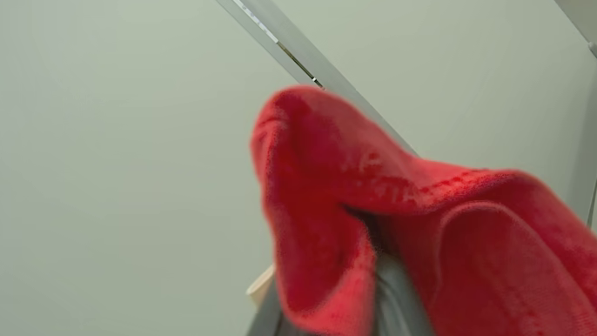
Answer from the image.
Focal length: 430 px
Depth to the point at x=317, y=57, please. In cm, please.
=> Close to 65.0 cm.
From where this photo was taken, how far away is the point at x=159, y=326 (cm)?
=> Roughly 46.5 cm from the viewpoint.
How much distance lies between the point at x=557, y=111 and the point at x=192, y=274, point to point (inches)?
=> Somewhere around 35.7 in.
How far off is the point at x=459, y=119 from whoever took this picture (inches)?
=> About 30.6 in.
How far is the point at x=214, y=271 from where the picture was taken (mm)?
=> About 511 mm.
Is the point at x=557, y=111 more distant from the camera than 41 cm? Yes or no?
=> yes
